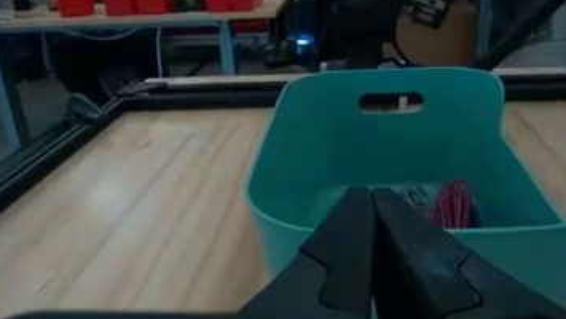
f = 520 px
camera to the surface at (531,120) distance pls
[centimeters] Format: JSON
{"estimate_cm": 65.0}
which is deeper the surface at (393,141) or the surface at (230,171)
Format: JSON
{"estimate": "surface at (230,171)"}
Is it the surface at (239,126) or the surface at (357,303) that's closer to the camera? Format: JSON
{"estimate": "surface at (357,303)"}
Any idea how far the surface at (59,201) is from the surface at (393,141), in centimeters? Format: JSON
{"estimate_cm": 34.4}
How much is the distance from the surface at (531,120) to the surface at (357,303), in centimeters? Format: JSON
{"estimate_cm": 67.2}
